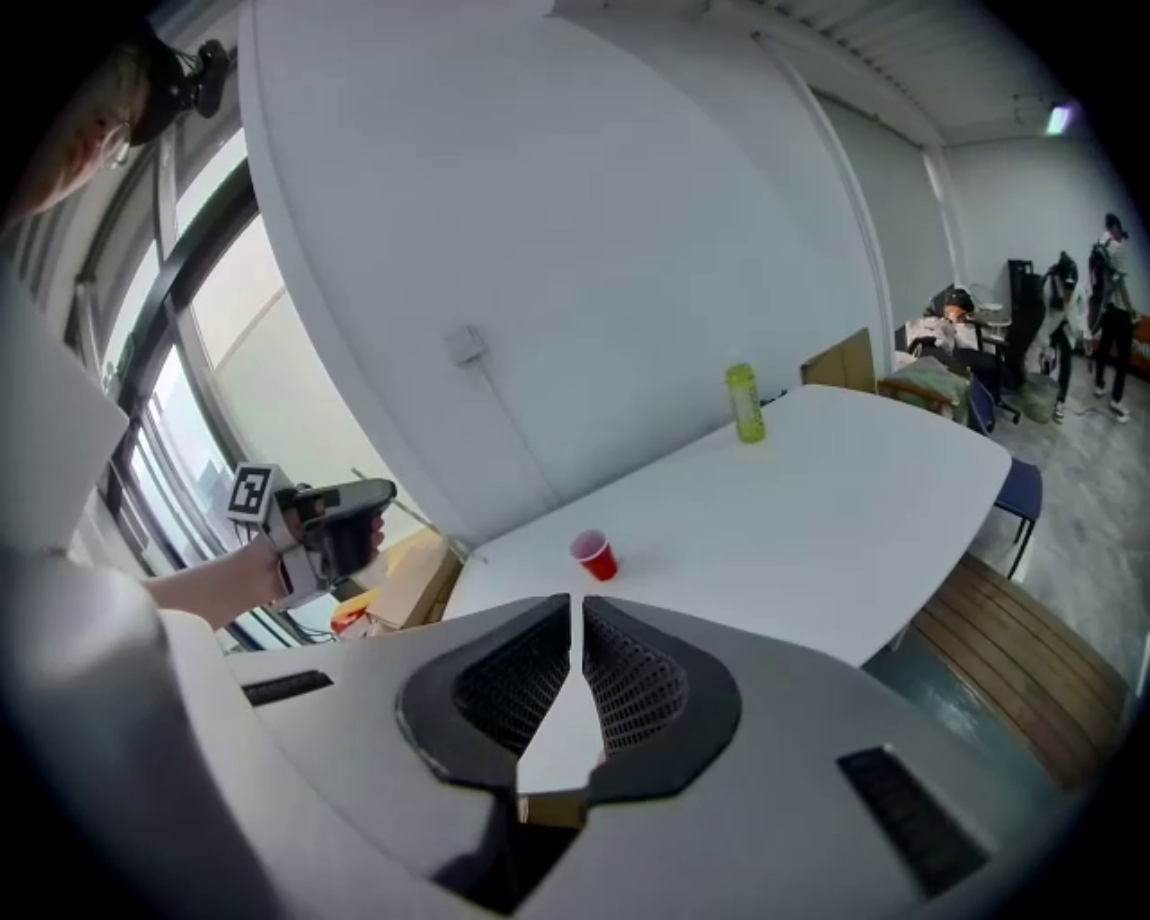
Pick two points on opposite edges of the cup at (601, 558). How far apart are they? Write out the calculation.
Actual span ≈ 9.3 cm
Opposite edges: (578, 535), (616, 574)
Span in the image = sqrt((616 - 578)^2 + (574 - 535)^2) = 54 px
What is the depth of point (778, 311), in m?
0.777
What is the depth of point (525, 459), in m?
0.767
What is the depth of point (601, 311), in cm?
67.5
